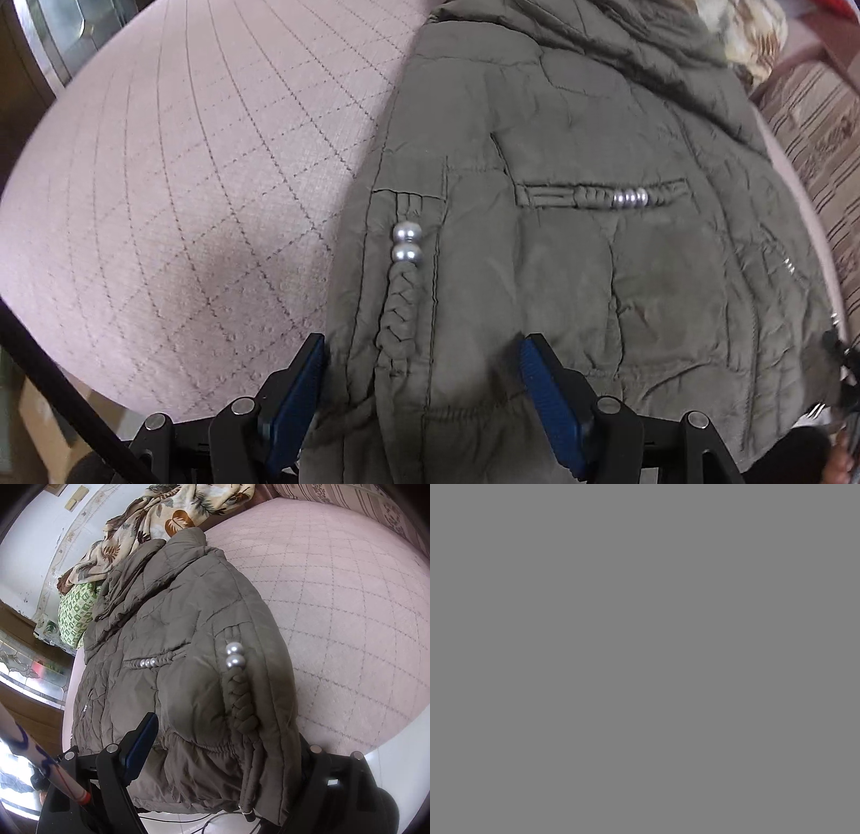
**closest to cam between point [230, 570] and point [339, 593]?**
point [339, 593]

**How far does the collar located at [188, 542] sit from point [230, 570]? Give it in inches. Leave out the unit.**
8.0

**Checking: how far is the collar located at [188, 542] from my camera right now? Give it in inches. Leave out the unit.**
10.4

**how far away is point [350, 635] from the camera in this shot
Give it in inches. Leave out the unit.**
3.9

**distance camera point [117, 724]
Give it in inches. Leave out the unit.**
6.5

**Give the depth of point [288, 545] relative to the camera. Give it in inches. Leave out the unit.**
7.1

**What distance is point [323, 604] from the camera at? Give it in inches. Leave out the unit.**
4.8

**Less than 4.5 in between the lens and point [112, 724]? (Y/N)**
N

